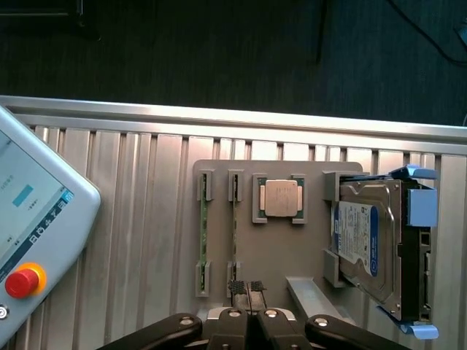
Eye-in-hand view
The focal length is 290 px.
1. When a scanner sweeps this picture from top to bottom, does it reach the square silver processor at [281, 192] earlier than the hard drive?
Yes.
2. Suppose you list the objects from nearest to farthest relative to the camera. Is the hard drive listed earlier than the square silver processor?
Yes.
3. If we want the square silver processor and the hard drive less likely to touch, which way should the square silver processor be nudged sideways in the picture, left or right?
Left.
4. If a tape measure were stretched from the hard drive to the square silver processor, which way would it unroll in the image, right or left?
Left.
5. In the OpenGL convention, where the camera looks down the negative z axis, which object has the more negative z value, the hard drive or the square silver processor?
The square silver processor.
